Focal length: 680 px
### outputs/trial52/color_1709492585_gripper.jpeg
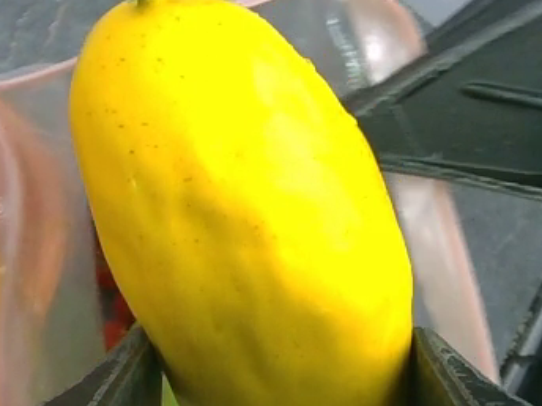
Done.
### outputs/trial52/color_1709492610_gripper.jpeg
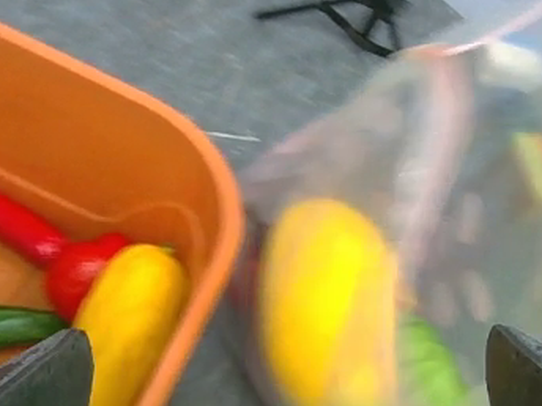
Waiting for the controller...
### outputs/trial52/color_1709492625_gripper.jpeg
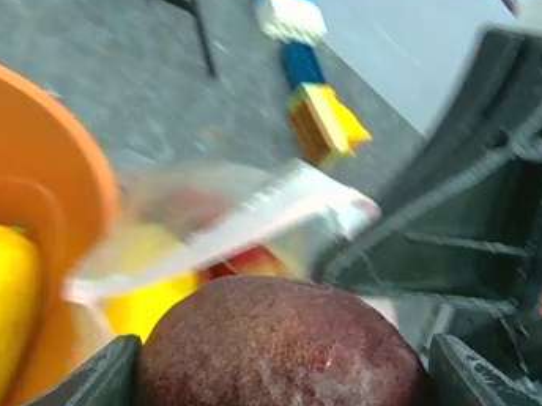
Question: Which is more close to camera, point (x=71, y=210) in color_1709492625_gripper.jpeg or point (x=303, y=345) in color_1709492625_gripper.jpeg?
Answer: point (x=303, y=345) in color_1709492625_gripper.jpeg

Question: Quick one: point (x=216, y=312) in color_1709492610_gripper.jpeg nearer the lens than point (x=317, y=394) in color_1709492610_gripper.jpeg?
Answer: No.

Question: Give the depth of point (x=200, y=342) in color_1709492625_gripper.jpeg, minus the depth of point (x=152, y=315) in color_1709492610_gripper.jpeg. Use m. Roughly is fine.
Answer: -0.23

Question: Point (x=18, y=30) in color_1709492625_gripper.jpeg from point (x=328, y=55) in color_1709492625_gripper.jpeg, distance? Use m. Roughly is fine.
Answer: 0.36

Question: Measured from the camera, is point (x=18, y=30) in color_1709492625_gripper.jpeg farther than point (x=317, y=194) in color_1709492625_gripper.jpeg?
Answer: Yes.

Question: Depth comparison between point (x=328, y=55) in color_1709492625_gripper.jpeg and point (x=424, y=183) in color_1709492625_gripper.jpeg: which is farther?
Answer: point (x=328, y=55) in color_1709492625_gripper.jpeg

